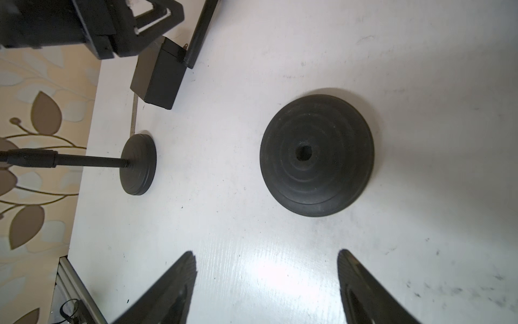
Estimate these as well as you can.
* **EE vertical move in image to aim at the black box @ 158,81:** Up.
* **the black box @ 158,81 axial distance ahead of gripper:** 25.2 centimeters.
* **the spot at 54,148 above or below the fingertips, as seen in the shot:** Above.
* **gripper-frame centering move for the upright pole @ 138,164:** 23.7 centimeters to the left, then 7.2 centimeters down.
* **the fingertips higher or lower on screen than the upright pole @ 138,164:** Lower.
